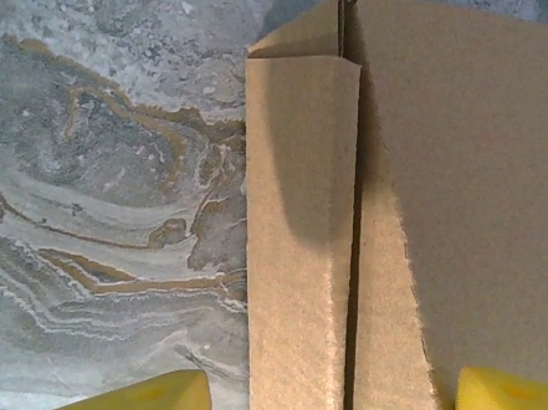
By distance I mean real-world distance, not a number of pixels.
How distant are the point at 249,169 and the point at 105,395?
64mm

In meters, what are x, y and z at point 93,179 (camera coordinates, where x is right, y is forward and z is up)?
(-0.040, 0.112, 0.006)

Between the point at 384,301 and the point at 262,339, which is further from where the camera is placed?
the point at 262,339

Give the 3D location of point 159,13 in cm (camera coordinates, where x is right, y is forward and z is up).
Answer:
(-2.5, 11.2, 4.3)

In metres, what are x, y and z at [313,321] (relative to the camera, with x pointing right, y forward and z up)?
(0.009, 0.109, -0.026)

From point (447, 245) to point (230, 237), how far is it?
0.192 feet

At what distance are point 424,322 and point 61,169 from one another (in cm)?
8.2

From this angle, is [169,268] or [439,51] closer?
[439,51]

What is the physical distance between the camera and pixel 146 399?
79 millimetres

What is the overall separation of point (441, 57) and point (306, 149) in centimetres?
3.7

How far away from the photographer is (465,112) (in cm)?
10.8

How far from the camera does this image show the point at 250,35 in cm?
12.5

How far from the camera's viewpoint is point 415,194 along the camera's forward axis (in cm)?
9.8

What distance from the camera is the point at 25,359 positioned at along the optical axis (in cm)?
11.3

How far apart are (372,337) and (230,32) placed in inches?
3.13

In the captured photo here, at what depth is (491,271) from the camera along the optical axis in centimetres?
10.7

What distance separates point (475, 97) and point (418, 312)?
53 millimetres

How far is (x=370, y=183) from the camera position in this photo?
99 mm

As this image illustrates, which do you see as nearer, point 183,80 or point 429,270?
point 429,270

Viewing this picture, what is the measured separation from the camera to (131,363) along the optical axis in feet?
0.413

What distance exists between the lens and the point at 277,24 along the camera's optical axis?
0.128 meters
